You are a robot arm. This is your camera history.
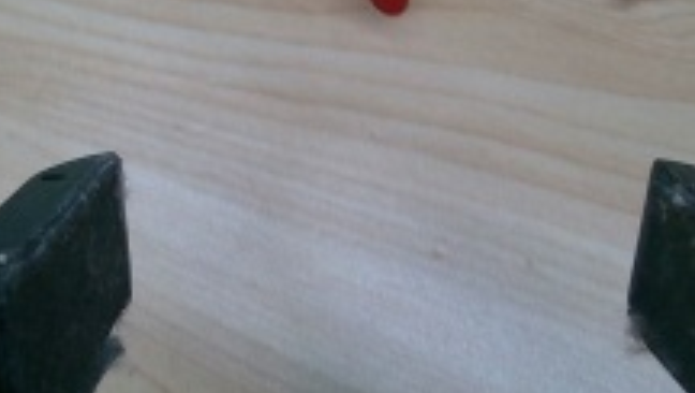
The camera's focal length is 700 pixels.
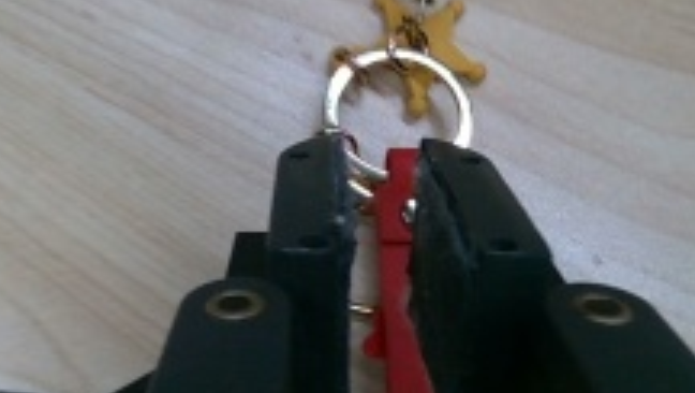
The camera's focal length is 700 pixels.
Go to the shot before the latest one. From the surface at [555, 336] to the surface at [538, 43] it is 8.2 centimeters.
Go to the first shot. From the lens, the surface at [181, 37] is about 18.3 centimeters away.
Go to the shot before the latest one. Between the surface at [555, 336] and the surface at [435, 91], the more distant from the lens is the surface at [435, 91].
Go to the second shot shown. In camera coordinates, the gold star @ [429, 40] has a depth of 15.4 centimeters.
